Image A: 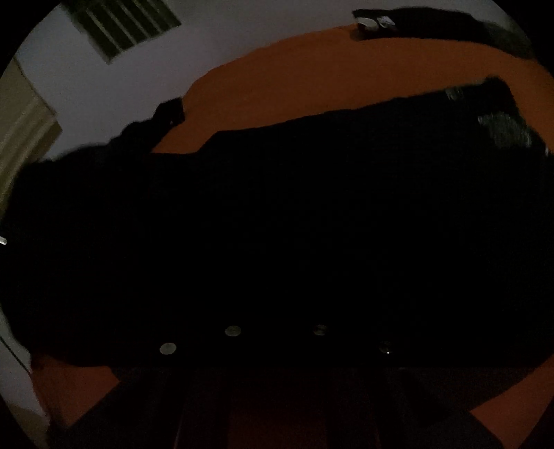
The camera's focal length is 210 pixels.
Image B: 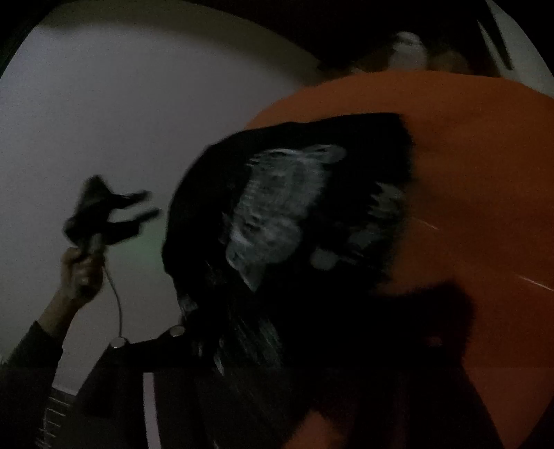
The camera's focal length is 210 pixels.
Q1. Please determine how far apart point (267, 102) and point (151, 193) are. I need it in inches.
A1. 20.1 in

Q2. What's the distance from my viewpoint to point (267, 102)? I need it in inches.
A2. 26.2 in

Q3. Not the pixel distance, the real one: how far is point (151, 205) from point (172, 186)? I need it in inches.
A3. 3.6 in

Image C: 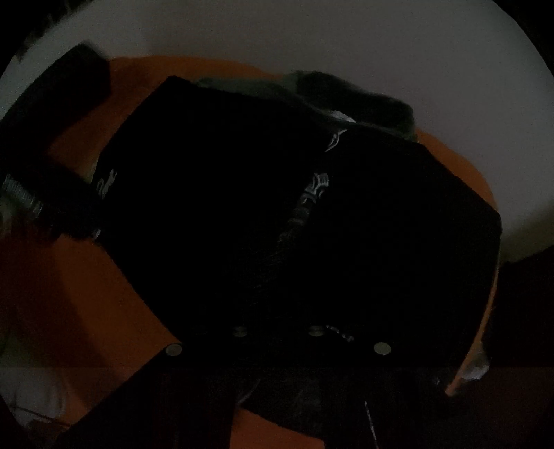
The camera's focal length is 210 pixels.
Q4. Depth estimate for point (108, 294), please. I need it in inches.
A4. 8.4 in

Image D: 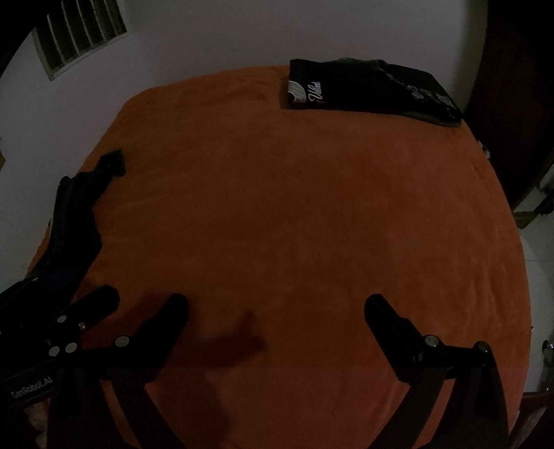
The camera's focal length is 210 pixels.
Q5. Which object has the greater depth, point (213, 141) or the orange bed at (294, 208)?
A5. Point (213, 141)

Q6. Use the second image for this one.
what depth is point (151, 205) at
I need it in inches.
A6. 22.8 in

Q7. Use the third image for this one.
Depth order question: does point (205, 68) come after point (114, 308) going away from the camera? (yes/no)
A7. Yes

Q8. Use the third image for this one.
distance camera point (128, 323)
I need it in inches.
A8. 8.0 in

